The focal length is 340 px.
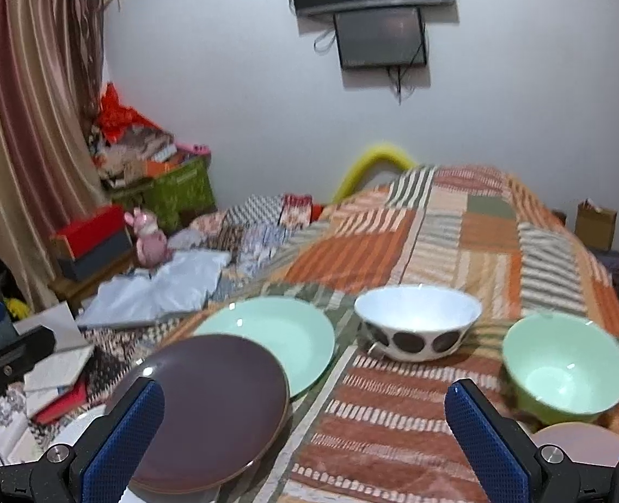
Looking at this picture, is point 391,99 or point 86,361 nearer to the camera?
point 86,361

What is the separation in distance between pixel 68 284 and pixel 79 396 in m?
0.595

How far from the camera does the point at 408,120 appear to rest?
1495 millimetres

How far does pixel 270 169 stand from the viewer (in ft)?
6.015

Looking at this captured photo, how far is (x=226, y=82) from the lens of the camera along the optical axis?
5.424ft

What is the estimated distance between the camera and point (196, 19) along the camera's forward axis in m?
1.499

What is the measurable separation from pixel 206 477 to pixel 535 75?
180.9cm

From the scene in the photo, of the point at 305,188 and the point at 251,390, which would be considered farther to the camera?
the point at 305,188

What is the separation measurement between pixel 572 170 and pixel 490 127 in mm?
501

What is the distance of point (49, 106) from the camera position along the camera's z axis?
129.9cm

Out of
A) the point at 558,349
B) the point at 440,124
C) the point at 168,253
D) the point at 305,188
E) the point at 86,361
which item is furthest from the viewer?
the point at 305,188

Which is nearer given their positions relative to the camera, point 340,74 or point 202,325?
point 202,325

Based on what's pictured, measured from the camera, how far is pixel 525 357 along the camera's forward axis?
29.0 centimetres

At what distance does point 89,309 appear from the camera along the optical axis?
80.2cm

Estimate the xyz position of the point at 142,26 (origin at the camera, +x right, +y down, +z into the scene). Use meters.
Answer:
(-1.019, -1.453, 1.577)

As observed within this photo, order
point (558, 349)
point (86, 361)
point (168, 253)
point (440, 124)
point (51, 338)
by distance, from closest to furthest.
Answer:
point (51, 338)
point (558, 349)
point (86, 361)
point (168, 253)
point (440, 124)

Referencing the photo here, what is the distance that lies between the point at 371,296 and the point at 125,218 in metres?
1.017

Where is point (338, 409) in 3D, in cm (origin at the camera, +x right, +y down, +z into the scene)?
(2.8, 14.5, 28.6)

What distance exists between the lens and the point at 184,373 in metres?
0.332

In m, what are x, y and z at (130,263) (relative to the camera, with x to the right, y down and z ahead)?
(-0.658, 0.031, 1.121)

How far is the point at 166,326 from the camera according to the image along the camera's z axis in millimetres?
725

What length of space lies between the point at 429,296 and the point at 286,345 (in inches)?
7.56

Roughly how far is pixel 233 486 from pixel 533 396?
10.41 inches
